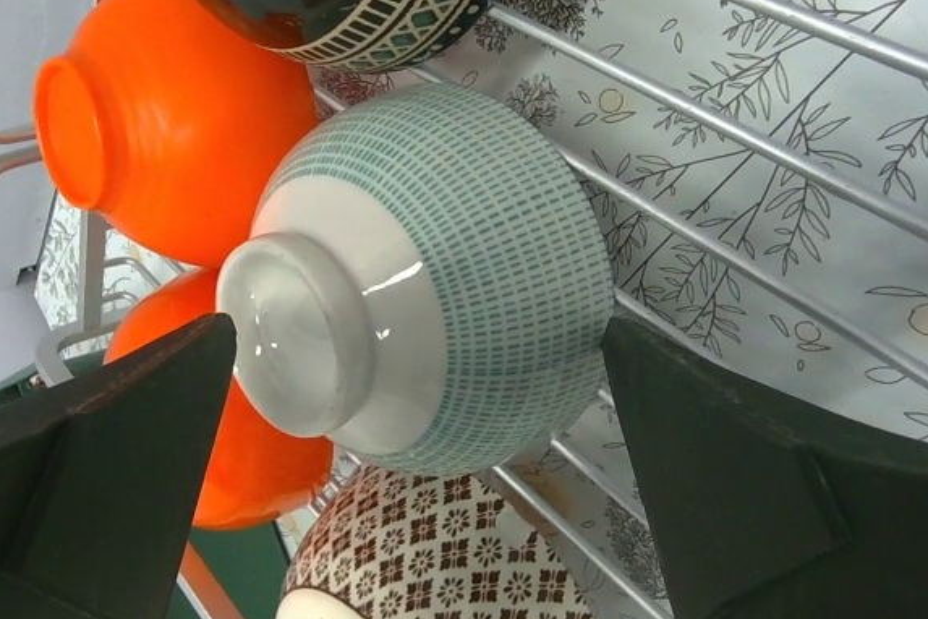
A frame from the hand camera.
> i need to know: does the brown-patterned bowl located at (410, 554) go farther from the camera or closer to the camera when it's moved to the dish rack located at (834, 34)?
closer
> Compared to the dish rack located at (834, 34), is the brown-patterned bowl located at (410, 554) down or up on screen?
down
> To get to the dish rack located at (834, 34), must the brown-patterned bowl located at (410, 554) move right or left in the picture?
right
